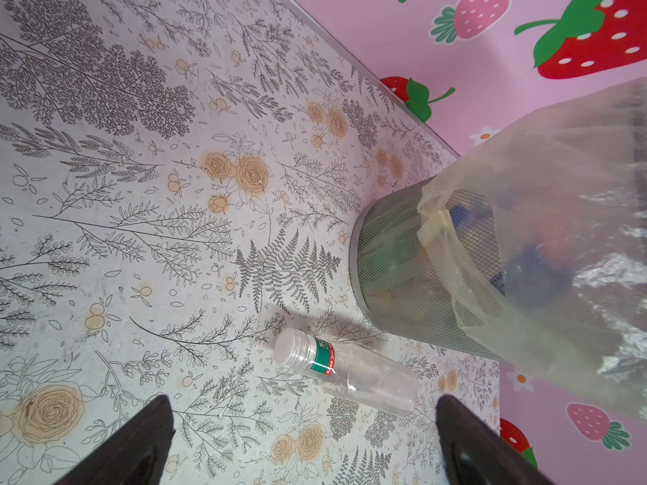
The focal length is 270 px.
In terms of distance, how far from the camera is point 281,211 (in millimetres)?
331

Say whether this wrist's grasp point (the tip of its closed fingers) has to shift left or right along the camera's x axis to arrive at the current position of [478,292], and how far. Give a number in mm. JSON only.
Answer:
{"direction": "right", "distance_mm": 136}

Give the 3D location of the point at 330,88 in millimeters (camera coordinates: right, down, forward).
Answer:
(9, -210, 406)

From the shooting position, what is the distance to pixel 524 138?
0.22 m

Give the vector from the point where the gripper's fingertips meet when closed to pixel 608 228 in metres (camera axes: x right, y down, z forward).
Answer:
(0.173, -0.061, 0.077)

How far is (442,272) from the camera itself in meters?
0.27

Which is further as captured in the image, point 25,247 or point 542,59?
point 542,59

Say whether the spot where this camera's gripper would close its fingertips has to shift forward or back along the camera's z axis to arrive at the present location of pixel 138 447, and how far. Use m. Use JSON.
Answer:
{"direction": "back", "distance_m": 0.024}

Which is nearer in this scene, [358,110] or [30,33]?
[30,33]

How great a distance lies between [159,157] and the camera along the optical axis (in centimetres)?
25.4

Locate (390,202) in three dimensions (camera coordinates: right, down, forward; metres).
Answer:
(0.092, -0.051, 0.384)

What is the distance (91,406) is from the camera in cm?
20.2

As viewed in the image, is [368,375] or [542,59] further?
[542,59]

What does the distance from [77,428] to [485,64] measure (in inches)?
26.29

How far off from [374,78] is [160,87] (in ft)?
1.14

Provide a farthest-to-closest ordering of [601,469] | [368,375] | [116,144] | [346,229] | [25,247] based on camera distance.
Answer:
[601,469] → [346,229] → [368,375] → [116,144] → [25,247]

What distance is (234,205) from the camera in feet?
0.97

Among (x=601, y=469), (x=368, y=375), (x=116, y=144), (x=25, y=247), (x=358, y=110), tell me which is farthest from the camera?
(x=601, y=469)

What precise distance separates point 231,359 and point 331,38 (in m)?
0.44

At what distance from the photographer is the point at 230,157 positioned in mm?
298

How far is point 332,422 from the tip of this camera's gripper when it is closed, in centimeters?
30.4

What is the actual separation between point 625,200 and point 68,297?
0.39 m

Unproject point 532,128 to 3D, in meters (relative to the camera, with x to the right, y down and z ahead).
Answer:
(0.163, -0.083, 0.225)

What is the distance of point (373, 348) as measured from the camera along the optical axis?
0.41 m

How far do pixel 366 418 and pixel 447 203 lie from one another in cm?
30.0

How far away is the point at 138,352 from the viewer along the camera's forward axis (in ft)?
0.74

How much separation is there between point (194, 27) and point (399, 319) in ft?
1.29
